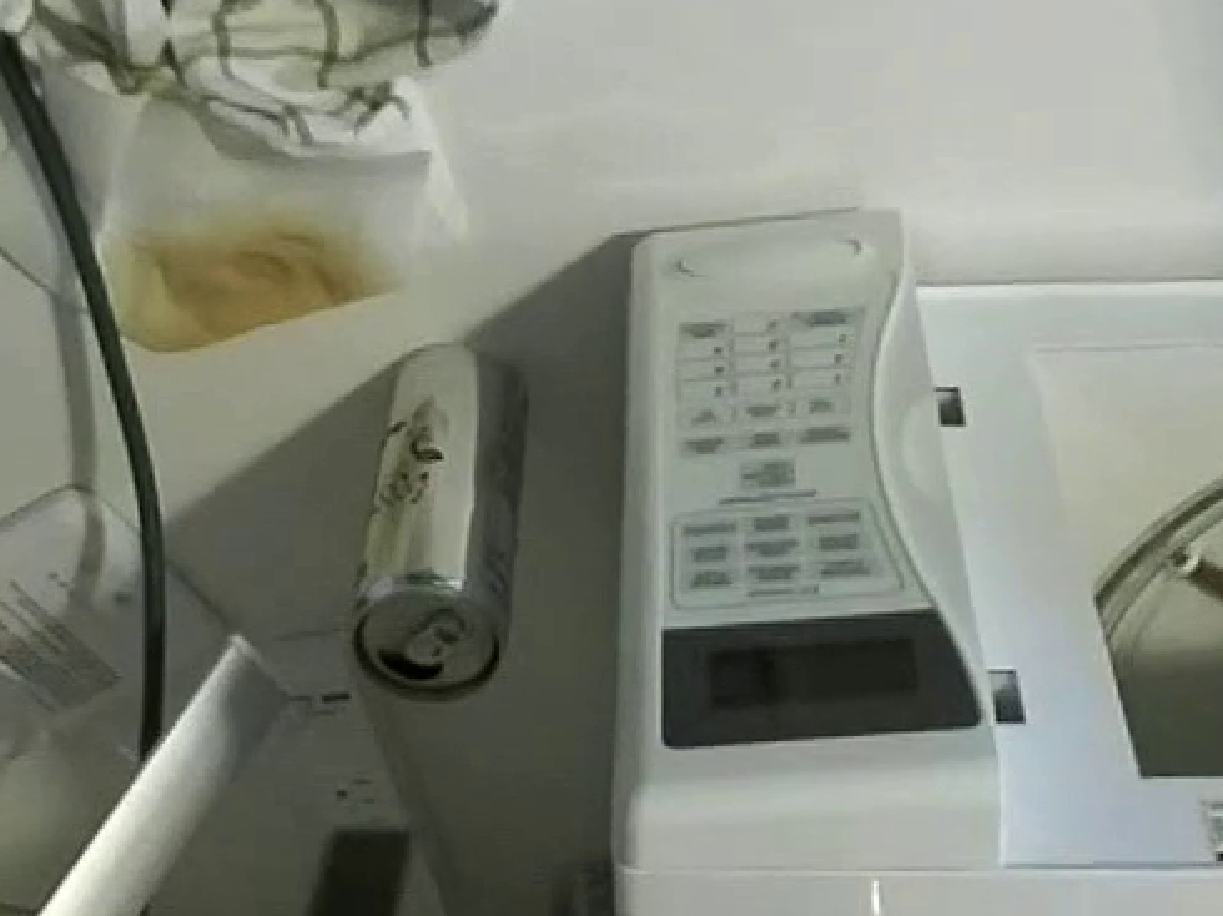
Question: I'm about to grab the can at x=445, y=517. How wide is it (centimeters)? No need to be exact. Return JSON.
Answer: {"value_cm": 5}

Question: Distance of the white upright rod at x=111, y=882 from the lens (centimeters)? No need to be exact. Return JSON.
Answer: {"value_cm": 66}

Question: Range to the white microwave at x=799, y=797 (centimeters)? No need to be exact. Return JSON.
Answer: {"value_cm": 47}

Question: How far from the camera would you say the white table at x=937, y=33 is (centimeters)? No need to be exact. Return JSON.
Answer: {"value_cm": 64}

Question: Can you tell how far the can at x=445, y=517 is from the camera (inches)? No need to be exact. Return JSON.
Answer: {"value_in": 26}

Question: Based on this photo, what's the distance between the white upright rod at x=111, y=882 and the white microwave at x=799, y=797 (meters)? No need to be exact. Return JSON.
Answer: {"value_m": 0.29}

